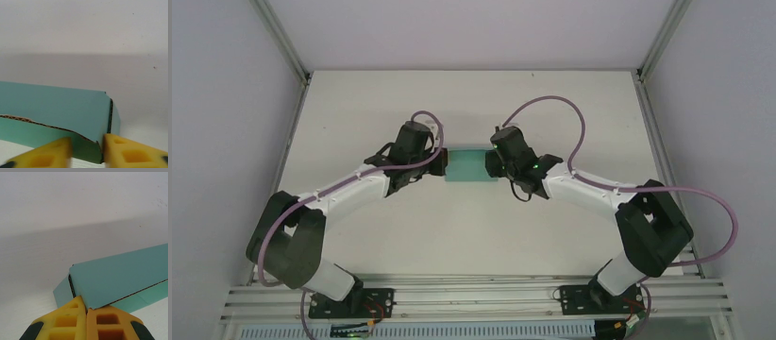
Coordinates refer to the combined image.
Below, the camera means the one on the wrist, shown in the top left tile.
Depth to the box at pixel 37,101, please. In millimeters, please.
It's roughly 101 mm from the lens.
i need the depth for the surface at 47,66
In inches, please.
Close to 9.5 in.
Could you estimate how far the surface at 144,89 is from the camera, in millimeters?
I'd estimate 193 mm.
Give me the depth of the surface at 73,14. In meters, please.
The surface at 73,14 sits about 0.260 m away.
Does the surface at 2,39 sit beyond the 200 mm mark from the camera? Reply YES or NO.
YES
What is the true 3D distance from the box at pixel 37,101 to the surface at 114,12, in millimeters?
Just about 204 mm.
